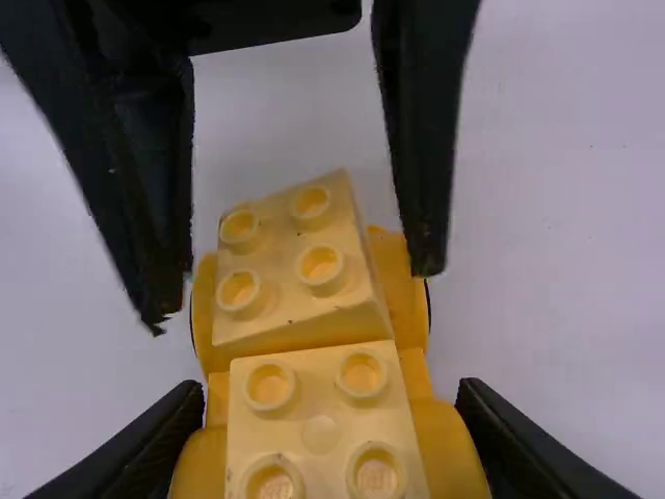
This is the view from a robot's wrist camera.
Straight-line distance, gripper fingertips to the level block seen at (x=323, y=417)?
about 0.028 m
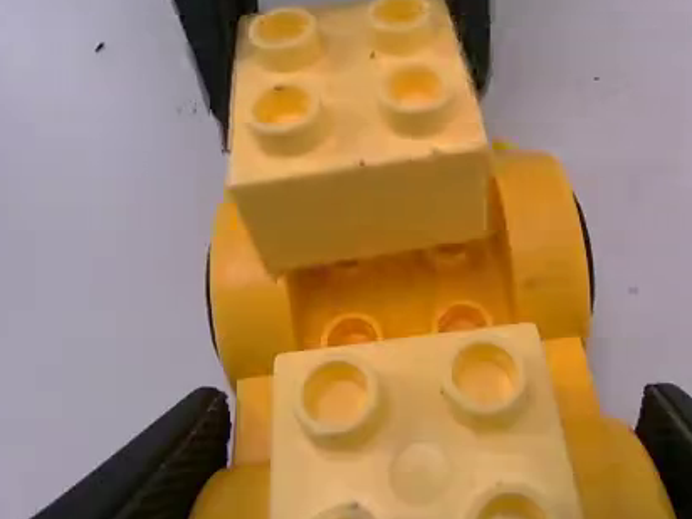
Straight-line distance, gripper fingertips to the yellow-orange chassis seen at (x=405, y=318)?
about 0.016 m
